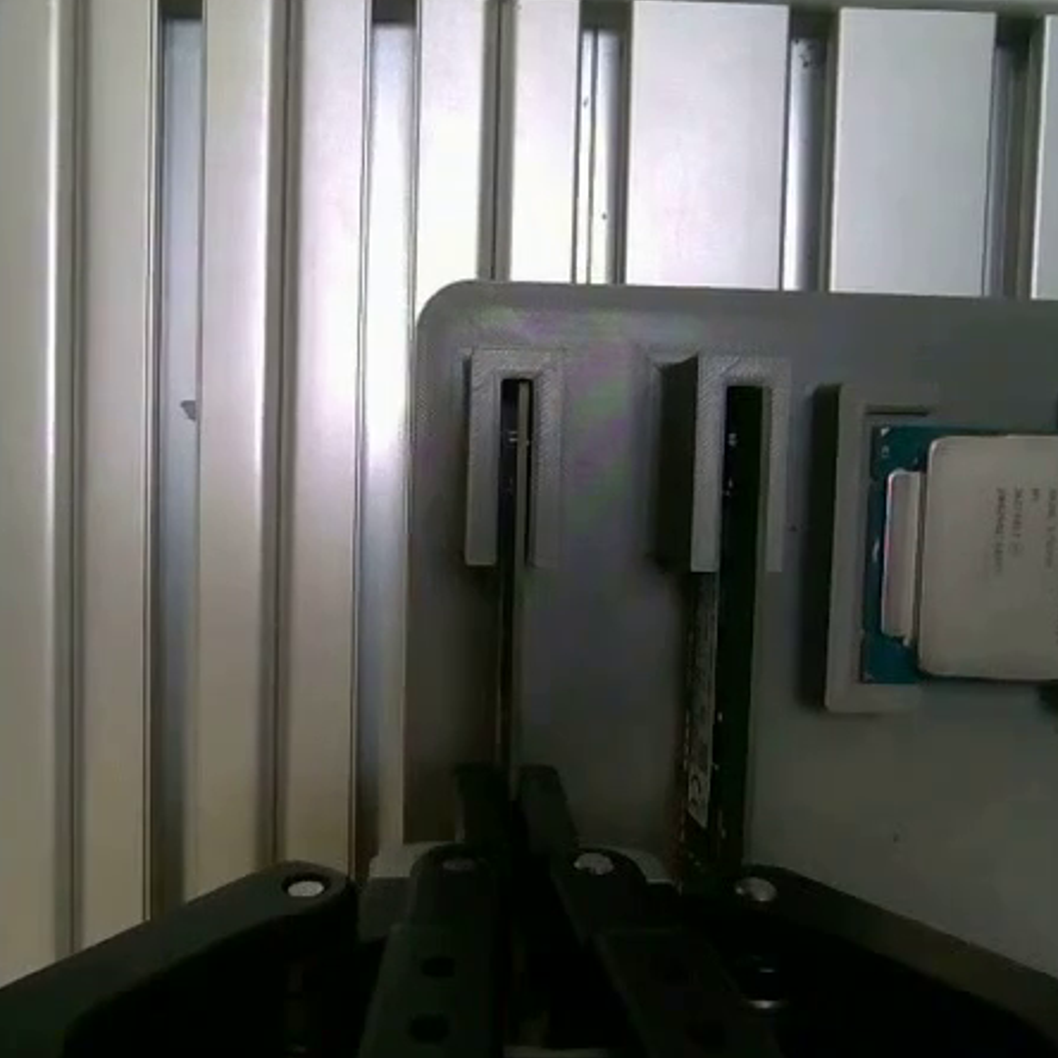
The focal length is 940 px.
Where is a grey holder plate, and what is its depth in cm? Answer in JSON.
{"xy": [606, 708], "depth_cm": 17.4}
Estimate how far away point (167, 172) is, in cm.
18.0
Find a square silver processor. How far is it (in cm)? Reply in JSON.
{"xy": [1018, 551], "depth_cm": 16.0}
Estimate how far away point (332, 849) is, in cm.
18.3
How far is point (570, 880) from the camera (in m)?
0.106
